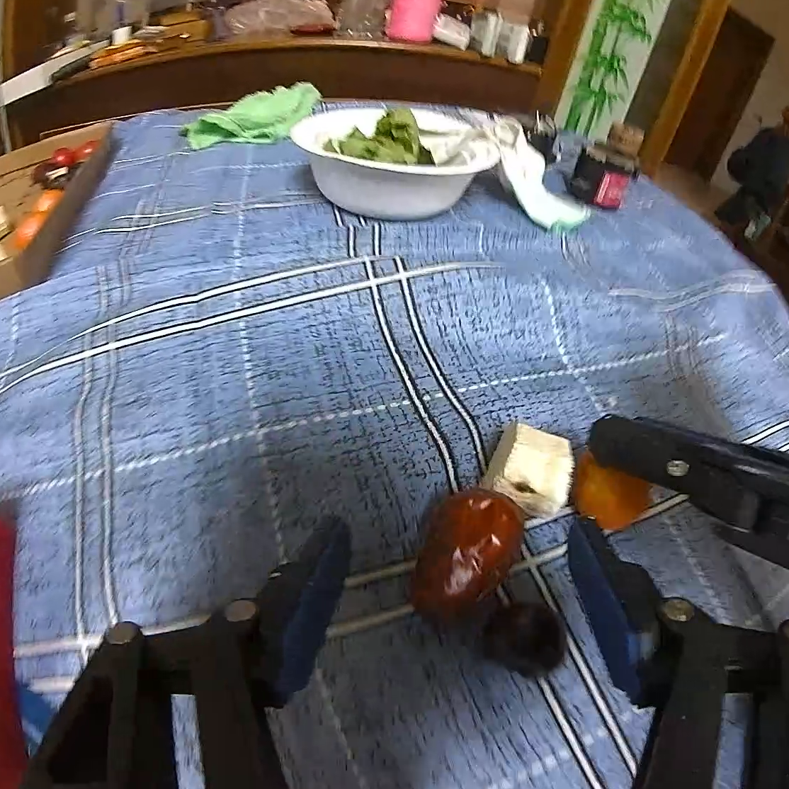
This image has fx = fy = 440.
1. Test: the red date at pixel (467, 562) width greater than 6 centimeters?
no
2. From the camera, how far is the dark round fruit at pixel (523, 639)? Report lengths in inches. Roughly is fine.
The camera is separated from the dark round fruit at pixel (523, 639) by 5 inches.
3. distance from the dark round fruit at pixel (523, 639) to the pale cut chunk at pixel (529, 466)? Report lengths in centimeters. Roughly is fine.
A string stretched from the dark round fruit at pixel (523, 639) to the pale cut chunk at pixel (529, 466) would measure 6 centimeters.
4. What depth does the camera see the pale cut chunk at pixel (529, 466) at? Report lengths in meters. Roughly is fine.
The distance between the lens and the pale cut chunk at pixel (529, 466) is 0.15 meters.
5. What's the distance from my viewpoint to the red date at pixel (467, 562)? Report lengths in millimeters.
From the lens, the red date at pixel (467, 562) is about 129 millimeters away.
